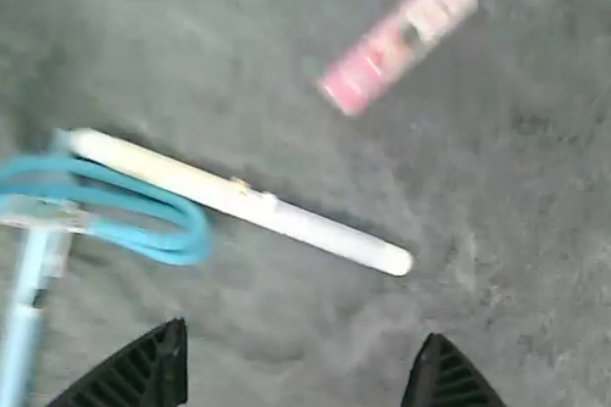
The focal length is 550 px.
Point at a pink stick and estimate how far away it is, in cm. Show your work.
Pixel: (398, 35)
Opposite edges: (380, 19), (419, 61)
Size in the image = √((419 - 380)² + (61 - 19)²) = 57 px
Physical size ≈ 2.2 cm
Distance = focal length × physical size / size in the image = 550 × 2.2 / 57 = 21.2 cm
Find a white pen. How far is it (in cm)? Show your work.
Pixel: (237, 199)
Opposite edges: (57, 131), (413, 264)
Size in the image = √((413 - 57)² + (264 - 131)²) = 380 px
Physical size ≈ 15.4 cm
Distance = focal length × physical size / size in the image = 550 × 15.4 / 380 = 22.3 cm
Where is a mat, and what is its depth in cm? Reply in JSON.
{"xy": [517, 179], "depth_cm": 22.6}
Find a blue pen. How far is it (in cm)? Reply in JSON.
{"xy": [18, 327], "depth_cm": 23.1}
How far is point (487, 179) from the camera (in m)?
0.23
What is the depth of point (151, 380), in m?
0.11
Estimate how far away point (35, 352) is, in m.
0.24
